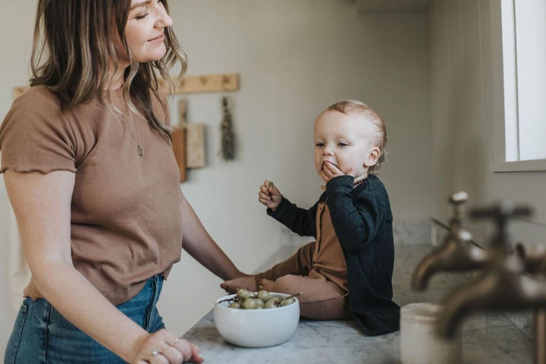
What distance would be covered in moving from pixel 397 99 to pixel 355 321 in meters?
1.46

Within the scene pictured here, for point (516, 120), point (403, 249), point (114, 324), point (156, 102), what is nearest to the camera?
point (114, 324)

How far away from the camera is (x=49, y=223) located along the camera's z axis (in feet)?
2.56

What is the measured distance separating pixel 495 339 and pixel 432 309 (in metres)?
0.21

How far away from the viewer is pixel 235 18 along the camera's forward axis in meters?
2.36

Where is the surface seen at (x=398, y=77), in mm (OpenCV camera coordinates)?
(594, -494, 2201)

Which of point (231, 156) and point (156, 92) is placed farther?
point (231, 156)

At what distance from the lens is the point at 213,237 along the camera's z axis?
2377 millimetres

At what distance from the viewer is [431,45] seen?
2.11 m

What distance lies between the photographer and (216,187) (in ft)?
7.79

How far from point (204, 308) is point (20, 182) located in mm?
1745

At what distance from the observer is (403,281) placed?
139 centimetres

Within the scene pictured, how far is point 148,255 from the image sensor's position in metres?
0.96

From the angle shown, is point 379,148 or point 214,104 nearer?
point 379,148

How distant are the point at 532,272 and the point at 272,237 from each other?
194cm

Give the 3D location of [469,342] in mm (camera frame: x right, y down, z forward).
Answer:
(338, 277, 805)

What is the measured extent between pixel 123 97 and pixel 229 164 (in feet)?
4.30

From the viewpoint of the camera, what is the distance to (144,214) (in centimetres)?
95

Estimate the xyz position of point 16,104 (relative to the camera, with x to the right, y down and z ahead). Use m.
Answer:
(-0.47, -0.14, 0.85)

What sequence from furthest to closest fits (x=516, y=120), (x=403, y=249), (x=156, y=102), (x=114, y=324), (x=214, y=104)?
(x=214, y=104), (x=403, y=249), (x=156, y=102), (x=516, y=120), (x=114, y=324)

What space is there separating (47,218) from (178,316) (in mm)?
1774

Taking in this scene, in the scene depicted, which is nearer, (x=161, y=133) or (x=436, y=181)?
(x=161, y=133)

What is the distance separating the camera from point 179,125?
2.38 meters
